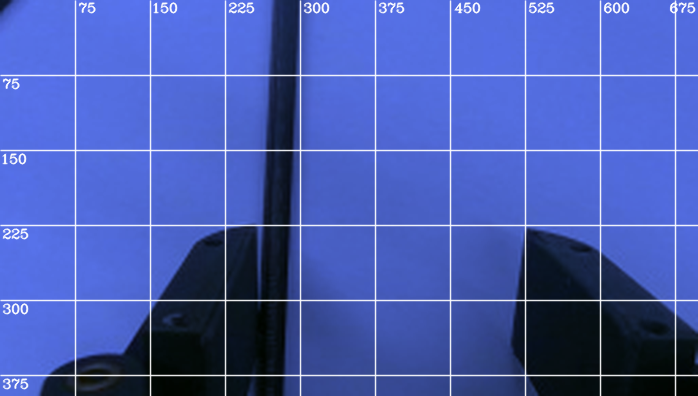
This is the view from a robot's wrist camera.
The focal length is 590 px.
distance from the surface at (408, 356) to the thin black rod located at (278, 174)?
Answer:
Straight line: 0.045 metres.
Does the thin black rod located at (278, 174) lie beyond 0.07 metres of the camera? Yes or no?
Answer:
Yes
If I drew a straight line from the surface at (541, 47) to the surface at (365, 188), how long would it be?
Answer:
Looks like 0.054 metres.
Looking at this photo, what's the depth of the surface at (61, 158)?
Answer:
The surface at (61, 158) sits about 0.120 metres away.
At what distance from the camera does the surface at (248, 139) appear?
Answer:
I'd say 0.125 metres.
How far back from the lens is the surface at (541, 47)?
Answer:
Roughly 0.138 metres.
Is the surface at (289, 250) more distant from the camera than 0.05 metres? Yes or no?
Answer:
Yes
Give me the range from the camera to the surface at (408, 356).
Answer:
About 0.112 metres.
